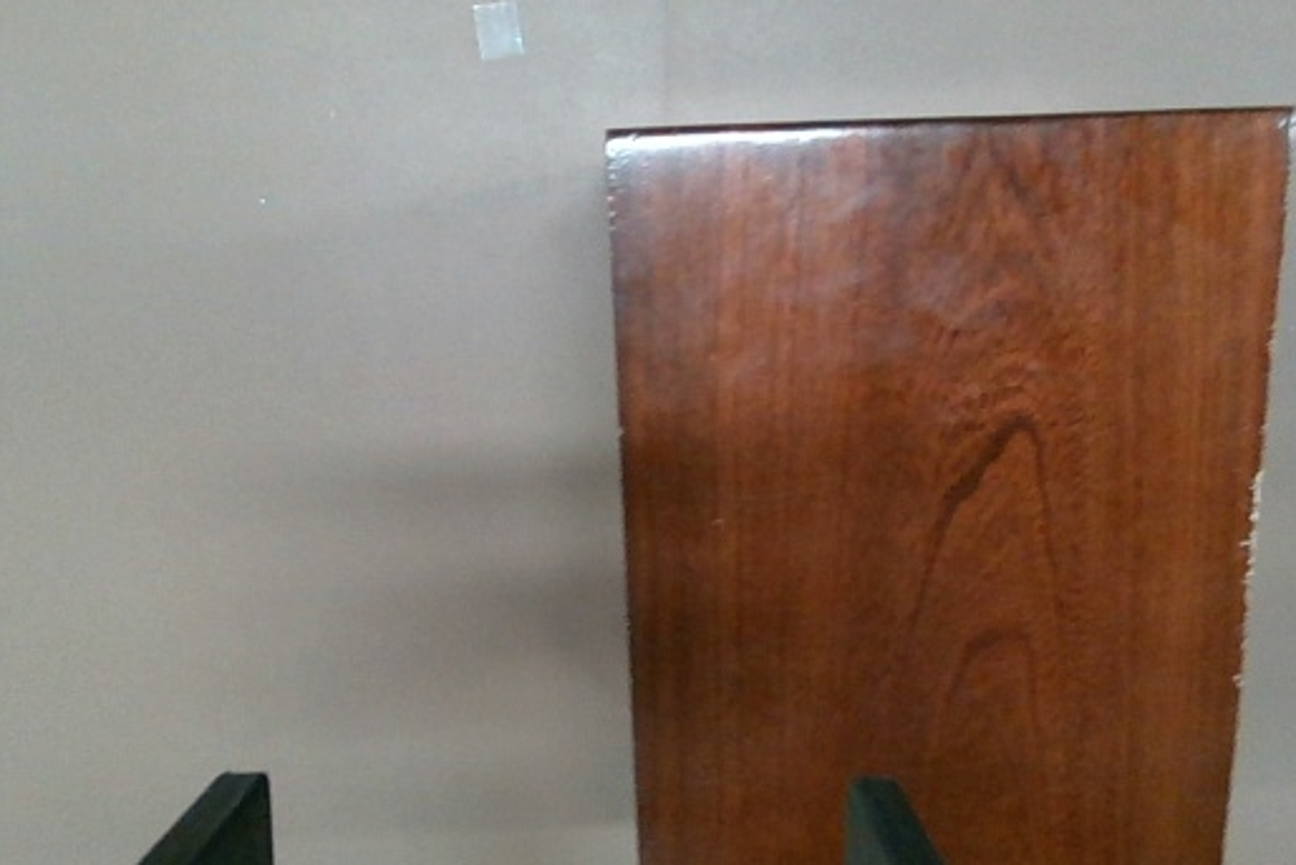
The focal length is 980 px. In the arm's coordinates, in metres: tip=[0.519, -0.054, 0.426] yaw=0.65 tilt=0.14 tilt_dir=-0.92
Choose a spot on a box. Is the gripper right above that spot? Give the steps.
Box: at (946, 523)
Going straight down, the gripper lands at: (605, 371)
Error right in the image ≈ 0.139 m
Error up in the image ≈ -0.029 m
Image right, in the arm's axes = (cos(yaw), sin(yaw)) = (cos(0.65), sin(0.65)) = (0.796, 0.605)
Image up, in the arm's axes = (-sin(yaw), cos(yaw)) = (-0.605, 0.796)
Move = error right * image right + error up * image up = 0.139 * (0.796, 0.605) + (-0.029) * (-0.605, 0.796) = (0.128, 0.061) m
Goal = tip + move = (0.519, -0.054) + (0.128, 0.061) = (0.647, 0.007) m
Distance to move = sqrt(0.128^2 + 0.061^2) = 0.142 m
Lined up (within 0.02 m)? 0.142 >= 0.02, so no
